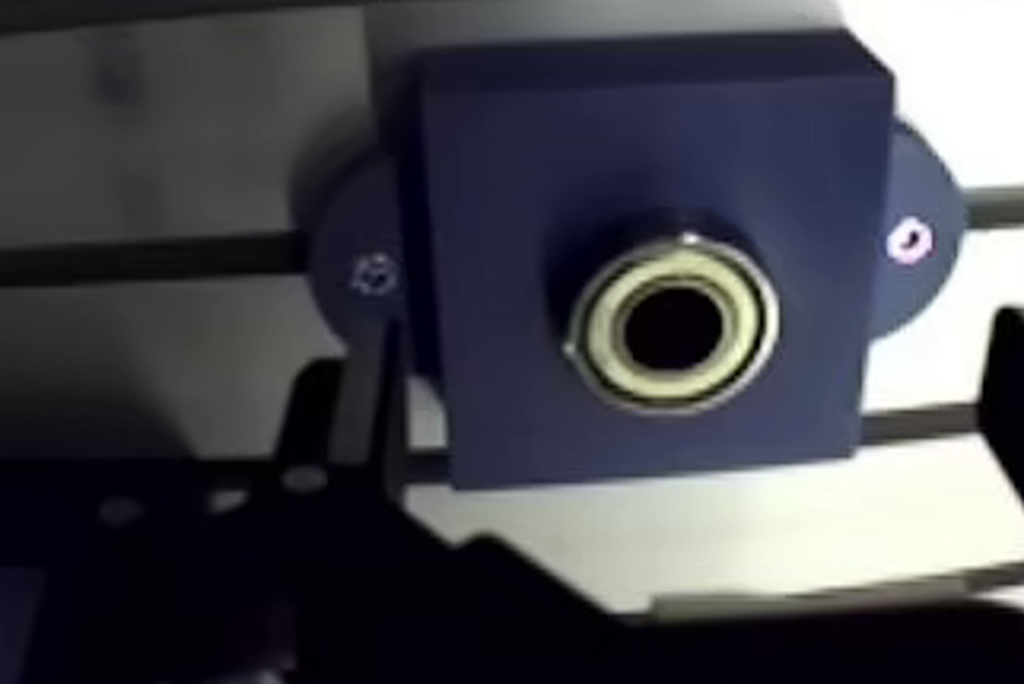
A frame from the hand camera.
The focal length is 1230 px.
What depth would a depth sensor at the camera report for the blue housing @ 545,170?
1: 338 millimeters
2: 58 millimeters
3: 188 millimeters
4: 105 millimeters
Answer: 3: 188 millimeters
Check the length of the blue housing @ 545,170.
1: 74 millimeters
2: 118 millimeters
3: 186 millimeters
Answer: 2: 118 millimeters
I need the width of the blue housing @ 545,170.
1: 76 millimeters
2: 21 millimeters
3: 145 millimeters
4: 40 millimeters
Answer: 1: 76 millimeters
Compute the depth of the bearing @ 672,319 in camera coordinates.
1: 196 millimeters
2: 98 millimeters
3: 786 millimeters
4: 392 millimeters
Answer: 1: 196 millimeters
